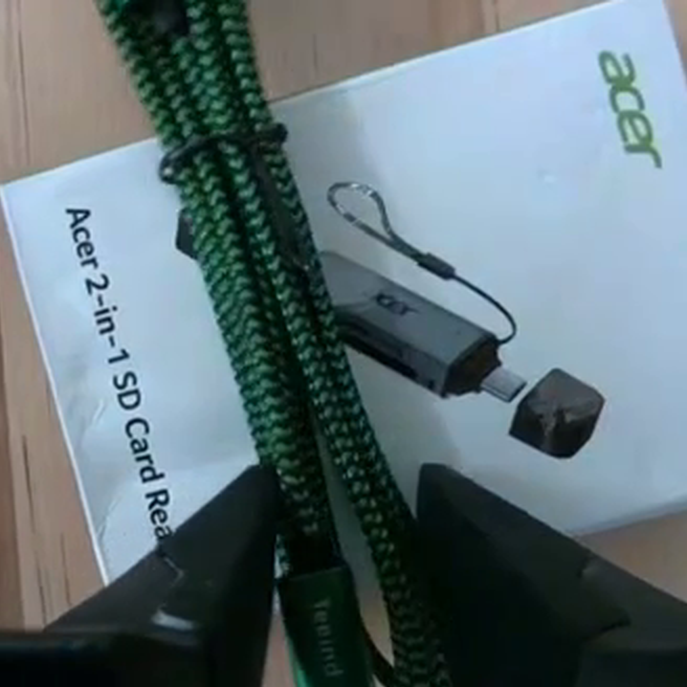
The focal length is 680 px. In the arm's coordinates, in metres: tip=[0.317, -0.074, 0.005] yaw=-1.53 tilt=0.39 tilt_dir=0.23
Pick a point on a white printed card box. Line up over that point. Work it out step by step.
White printed card box: pixel (566, 275)
Going straight down, the gripper lands at: (360, 501)
Error right in the image ≈ 0.034 m
Error up in the image ≈ 0.036 m
Image right, in the arm's axes = (cos(yaw), sin(yaw)) = (cos(-1.53), sin(-1.53)) = (0.041, -0.999)
Image up, in the arm's axes = (-sin(yaw), cos(yaw)) = (0.999, 0.041)
Move = error right × image right + error up × image up = 0.034 × (0.041, -0.999) + 0.036 × (0.999, 0.041) = (0.037, -0.032) m
Goal = tip + move = (0.317, -0.074) + (0.037, -0.032) = (0.354, -0.106) m
Distance to move = √(0.037² + (-0.032)²) = 0.049 m
Already lined up (within 0.02 m)? 0.049 ≥ 0.02, so no
